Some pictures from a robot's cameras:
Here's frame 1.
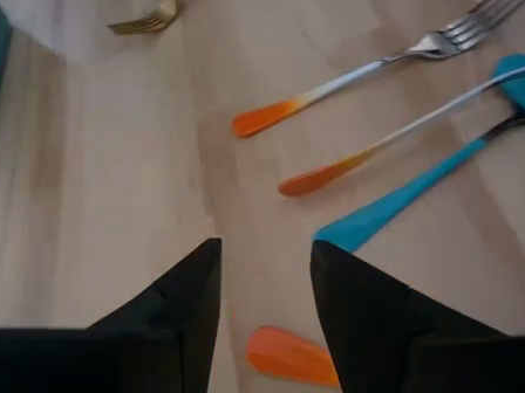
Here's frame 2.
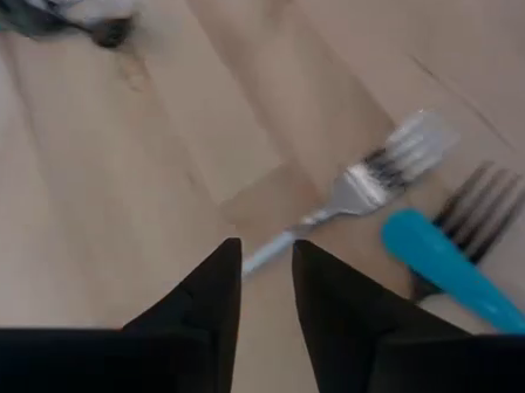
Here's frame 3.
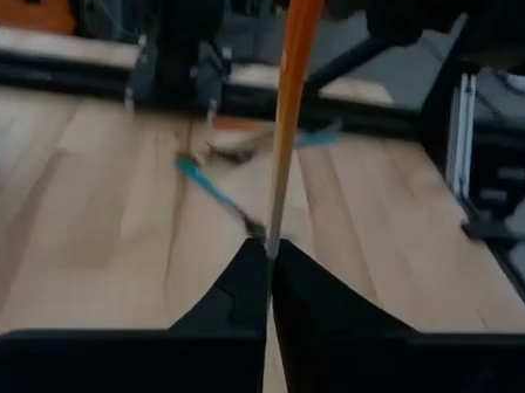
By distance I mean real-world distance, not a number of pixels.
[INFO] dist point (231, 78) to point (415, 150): 29.8 cm.
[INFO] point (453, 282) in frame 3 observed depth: 37.4 cm.
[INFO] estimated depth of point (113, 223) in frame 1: 24.1 cm.
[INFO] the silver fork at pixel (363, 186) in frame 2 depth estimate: 17.4 cm.
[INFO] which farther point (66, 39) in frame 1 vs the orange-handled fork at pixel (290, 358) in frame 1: Point (66, 39) in frame 1.
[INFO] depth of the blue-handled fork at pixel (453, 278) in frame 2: 15.4 cm.
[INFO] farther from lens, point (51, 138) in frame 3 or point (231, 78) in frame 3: Point (231, 78) in frame 3.
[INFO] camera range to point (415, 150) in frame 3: 56.0 cm.
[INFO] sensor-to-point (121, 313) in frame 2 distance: 19.6 cm.
